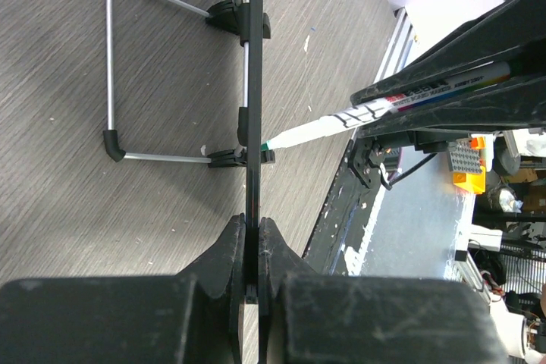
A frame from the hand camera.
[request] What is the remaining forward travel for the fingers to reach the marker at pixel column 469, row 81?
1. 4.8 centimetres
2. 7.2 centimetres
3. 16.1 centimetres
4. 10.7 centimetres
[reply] 1. 4.8 centimetres
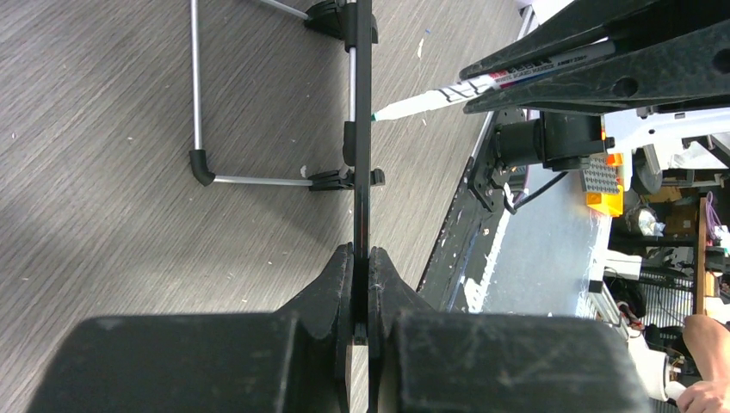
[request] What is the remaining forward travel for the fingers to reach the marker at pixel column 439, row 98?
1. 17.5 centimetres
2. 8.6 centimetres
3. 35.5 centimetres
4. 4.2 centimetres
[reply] 2. 8.6 centimetres
